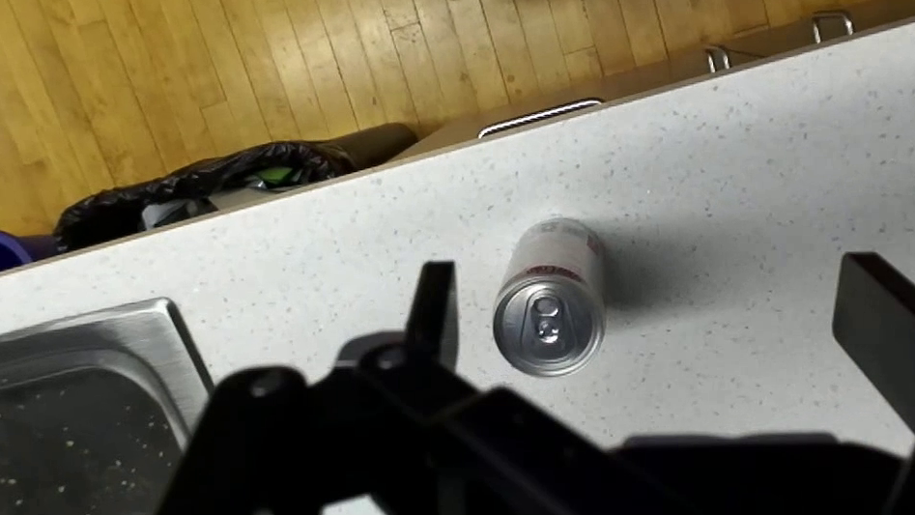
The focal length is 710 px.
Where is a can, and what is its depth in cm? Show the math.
Position in the image: (549, 302)
Opposite edges: (497, 297), (602, 297)
Span in pixels = 602 − 497 = 105 px
True span ≈ 5.2 cm
Depth = focal length × true span / span in pixels = 710 × 5.2 / 105 = 35.2 cm
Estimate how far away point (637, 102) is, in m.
0.411
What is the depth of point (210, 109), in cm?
136.1
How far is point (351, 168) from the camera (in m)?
0.877
